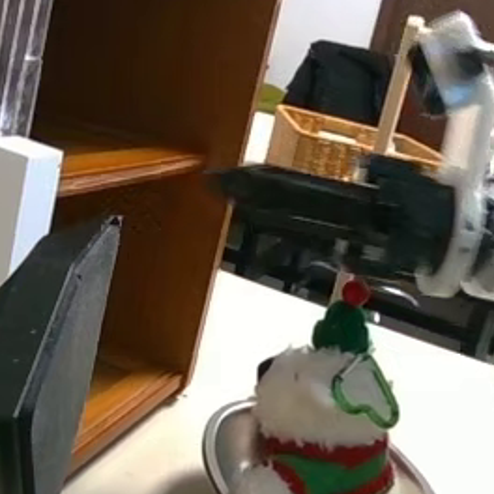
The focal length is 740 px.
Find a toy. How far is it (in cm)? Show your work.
Pixel: (328, 410)
Opposite edges: (258, 430), (398, 420)
Span in pixels = sqrt((398 - 258)^2 + (430 - 420)^2) = 140 px
Real span ≈ 7.2 cm
Distance = focal length * real span / span in pixels = 740 * 7.2 / 140 = 38.1 cm
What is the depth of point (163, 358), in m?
0.505
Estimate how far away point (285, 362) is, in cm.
36.3
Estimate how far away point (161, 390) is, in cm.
48.1
